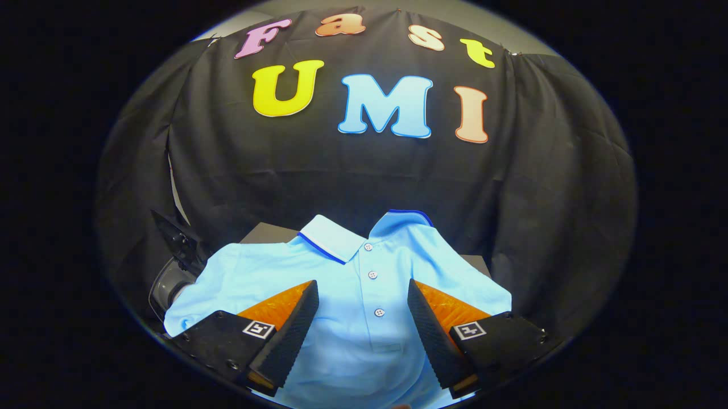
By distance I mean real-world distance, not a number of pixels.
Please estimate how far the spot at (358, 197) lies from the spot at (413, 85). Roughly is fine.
around 59cm
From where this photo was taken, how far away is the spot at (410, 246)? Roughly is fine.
around 24cm
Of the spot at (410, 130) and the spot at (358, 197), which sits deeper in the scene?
the spot at (358, 197)
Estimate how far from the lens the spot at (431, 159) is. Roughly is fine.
around 68cm
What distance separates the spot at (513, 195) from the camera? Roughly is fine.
around 62cm
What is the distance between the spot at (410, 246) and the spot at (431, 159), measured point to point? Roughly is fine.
around 56cm
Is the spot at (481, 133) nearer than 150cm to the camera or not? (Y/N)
Y
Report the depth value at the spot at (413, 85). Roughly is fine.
around 54cm
